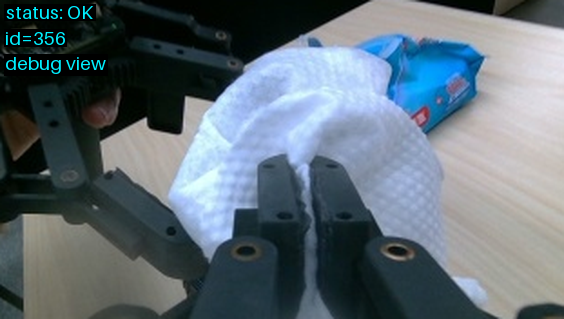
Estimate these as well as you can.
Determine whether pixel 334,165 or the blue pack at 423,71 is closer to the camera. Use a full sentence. From the camera's viewpoint, the closer of pixel 334,165 and the blue pack at 423,71 is pixel 334,165.
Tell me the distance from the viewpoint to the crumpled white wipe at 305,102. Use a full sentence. Along the camera's viewing axis, the crumpled white wipe at 305,102 is 11.4 centimeters out.
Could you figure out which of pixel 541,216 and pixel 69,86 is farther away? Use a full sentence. Out of pixel 541,216 and pixel 69,86, the one further from the camera is pixel 541,216.
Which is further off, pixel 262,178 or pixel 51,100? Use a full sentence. Of pixel 262,178 and pixel 51,100, the one sitting further away is pixel 51,100.
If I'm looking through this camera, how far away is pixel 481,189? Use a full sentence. The estimated depth of pixel 481,189 from the camera is 30.3 centimeters.
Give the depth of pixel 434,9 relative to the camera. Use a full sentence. The image puts pixel 434,9 at a depth of 55.1 centimeters.
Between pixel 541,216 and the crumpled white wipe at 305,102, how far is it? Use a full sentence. The distance from the crumpled white wipe at 305,102 to pixel 541,216 is 23.8 centimeters.
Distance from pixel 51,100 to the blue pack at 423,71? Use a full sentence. The blue pack at 423,71 and pixel 51,100 sit about 31.4 centimeters from each other.
